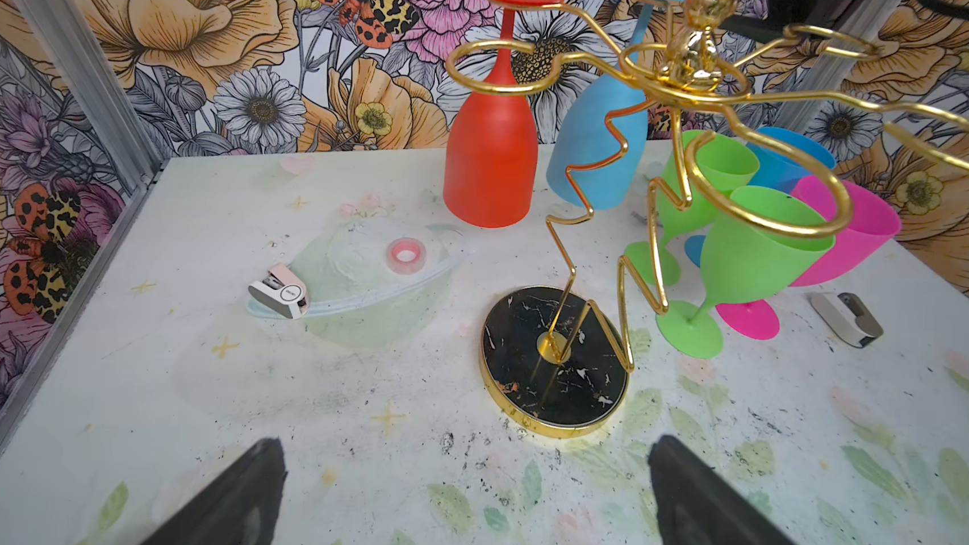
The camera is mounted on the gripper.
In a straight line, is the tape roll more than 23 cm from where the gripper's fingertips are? yes
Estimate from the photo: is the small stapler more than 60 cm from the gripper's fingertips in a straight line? no
